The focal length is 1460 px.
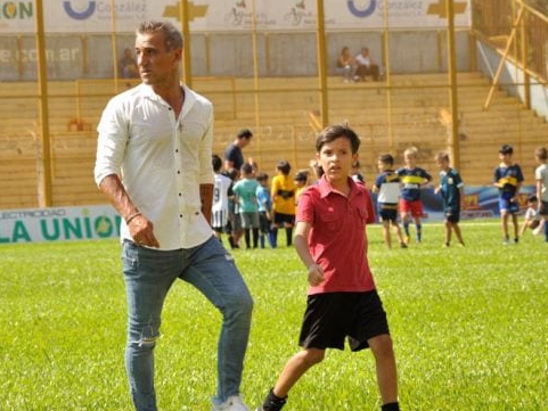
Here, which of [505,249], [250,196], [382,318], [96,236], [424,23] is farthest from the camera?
[424,23]

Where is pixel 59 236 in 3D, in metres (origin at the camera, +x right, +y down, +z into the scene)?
(-5.40, 0.78, 36.66)

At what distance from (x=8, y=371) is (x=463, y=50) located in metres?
40.0

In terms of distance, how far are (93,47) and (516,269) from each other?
1104 inches

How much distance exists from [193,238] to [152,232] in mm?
382

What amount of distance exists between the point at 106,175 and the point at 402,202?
19.7 metres

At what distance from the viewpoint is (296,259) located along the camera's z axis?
77.1 ft

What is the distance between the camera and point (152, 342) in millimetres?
7570

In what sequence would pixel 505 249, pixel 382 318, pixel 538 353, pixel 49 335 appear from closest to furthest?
pixel 382 318, pixel 538 353, pixel 49 335, pixel 505 249

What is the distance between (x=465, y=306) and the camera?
14.1 m

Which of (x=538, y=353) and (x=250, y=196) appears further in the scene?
(x=250, y=196)

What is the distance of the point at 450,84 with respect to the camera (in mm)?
41769

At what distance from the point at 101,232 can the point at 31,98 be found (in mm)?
5979

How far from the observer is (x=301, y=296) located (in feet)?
52.5

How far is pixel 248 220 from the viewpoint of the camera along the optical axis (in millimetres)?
28399

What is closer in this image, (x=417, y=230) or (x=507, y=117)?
(x=417, y=230)

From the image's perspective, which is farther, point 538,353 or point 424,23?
point 424,23

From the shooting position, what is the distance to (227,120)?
4456cm

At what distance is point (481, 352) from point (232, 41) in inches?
1434

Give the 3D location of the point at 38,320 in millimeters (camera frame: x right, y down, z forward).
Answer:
(-2361, 1152, 14571)

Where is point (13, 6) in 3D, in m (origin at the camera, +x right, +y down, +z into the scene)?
(-7.34, -5.61, 40.75)

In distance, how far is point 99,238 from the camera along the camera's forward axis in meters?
36.8

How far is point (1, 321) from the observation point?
48.1 feet
